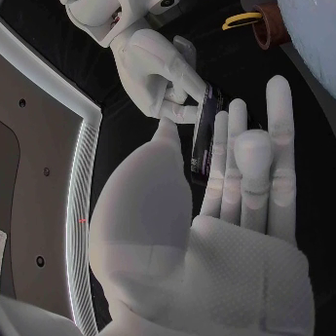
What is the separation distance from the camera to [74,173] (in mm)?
1172

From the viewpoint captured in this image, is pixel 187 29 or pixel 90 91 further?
pixel 90 91

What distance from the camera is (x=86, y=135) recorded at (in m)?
1.338

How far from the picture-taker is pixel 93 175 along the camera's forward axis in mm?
1306

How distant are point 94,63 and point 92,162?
0.801 meters

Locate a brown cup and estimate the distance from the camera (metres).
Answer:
[272,25], 0.130 metres

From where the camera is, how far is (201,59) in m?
0.763

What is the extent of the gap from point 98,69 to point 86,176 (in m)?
0.868

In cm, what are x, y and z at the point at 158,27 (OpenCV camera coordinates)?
(-12.3, -91.7, 84.7)

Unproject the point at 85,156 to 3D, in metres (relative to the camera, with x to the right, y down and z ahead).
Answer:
(-0.890, -0.084, 1.290)

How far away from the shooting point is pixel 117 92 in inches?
52.46

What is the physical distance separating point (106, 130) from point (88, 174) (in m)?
0.416

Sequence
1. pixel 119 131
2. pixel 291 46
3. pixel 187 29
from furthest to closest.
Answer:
pixel 119 131 > pixel 187 29 > pixel 291 46

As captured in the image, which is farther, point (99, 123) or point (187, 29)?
point (99, 123)

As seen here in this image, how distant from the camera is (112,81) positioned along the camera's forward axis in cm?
124.1

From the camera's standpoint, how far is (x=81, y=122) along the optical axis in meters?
1.286

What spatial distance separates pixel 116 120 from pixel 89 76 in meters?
0.509

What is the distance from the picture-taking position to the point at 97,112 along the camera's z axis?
147.4 centimetres
